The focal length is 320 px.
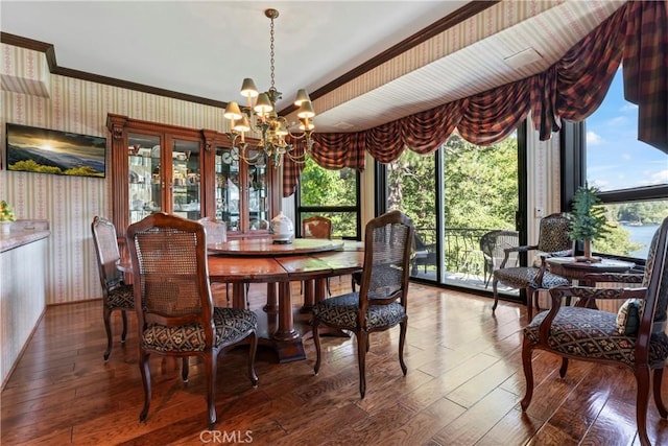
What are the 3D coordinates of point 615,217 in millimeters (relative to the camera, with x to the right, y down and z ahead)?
(2379, -44, 2717)

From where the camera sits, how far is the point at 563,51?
98.4 inches

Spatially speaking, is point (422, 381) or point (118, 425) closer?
point (118, 425)

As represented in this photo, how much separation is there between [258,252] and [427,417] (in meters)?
1.39

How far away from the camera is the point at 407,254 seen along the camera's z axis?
191 cm

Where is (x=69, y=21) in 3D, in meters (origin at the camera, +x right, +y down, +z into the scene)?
(-2.16, -1.65, 2.62)

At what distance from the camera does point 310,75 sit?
12.1 ft

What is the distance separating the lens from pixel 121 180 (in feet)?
11.8

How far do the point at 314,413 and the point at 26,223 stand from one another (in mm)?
3521

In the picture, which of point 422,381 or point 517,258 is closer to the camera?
point 422,381

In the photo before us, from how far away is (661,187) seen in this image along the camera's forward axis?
2.31 m

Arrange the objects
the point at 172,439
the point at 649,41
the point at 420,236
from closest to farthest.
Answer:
the point at 172,439 → the point at 649,41 → the point at 420,236

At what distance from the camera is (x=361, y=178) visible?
5.08 metres

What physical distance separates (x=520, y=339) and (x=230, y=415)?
215 cm

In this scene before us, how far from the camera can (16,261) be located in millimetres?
2178

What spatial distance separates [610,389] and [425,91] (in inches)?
112

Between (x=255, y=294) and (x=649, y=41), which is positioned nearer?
(x=649, y=41)

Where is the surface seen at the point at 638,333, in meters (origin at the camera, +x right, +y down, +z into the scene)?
(1.30, 0.47, 1.37)

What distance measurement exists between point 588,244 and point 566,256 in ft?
1.64

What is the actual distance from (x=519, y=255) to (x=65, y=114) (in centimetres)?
524

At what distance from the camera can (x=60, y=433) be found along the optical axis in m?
1.47

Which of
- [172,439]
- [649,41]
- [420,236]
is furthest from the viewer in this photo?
[420,236]

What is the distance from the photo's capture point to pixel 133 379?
6.41 feet
